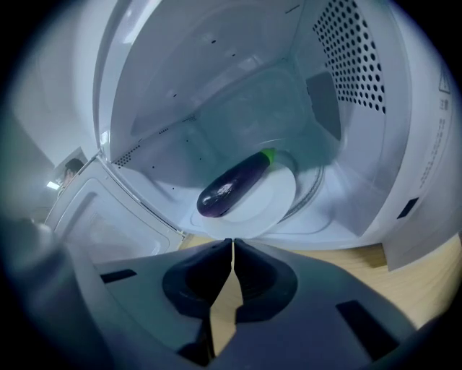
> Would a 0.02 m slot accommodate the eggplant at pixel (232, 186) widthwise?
no
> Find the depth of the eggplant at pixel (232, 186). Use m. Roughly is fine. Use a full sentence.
From the viewpoint of this photo, the eggplant at pixel (232, 186) is 0.15 m away.
